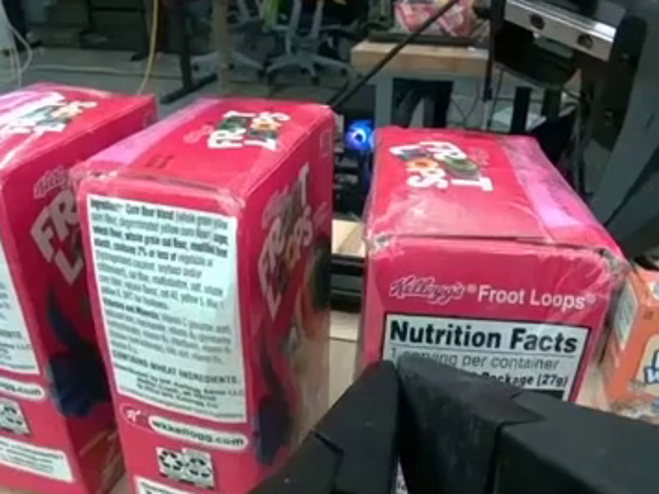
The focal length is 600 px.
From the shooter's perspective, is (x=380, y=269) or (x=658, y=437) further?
(x=380, y=269)

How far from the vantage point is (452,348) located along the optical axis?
121 mm

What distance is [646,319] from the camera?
0.36 metres

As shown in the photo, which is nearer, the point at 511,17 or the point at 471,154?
the point at 471,154

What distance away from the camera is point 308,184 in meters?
0.16

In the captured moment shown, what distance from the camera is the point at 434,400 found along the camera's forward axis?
0.259ft

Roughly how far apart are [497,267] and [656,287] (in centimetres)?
31.2

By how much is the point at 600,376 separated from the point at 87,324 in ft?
1.29

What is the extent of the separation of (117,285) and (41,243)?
1.27 inches

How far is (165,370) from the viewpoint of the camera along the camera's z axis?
145 millimetres

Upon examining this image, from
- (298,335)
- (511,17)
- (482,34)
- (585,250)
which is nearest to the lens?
(585,250)

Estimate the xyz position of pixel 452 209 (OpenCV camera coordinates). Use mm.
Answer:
(25, -7, 121)

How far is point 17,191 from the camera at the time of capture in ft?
0.47

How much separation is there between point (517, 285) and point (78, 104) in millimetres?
136

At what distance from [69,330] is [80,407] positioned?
0.03 meters

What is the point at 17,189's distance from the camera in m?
0.14

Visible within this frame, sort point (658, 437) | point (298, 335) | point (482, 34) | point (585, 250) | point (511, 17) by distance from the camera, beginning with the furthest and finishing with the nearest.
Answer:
1. point (482, 34)
2. point (511, 17)
3. point (298, 335)
4. point (585, 250)
5. point (658, 437)

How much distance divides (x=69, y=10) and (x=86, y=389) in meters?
4.58

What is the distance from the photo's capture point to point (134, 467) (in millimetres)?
168

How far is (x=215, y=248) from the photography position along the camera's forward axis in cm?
12.8

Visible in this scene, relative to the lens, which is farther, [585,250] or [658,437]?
[585,250]

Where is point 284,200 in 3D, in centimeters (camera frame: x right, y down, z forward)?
(-1.1, -1.1, 14.5)

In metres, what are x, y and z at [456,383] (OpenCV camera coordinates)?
(0.018, 0.019, 0.084)
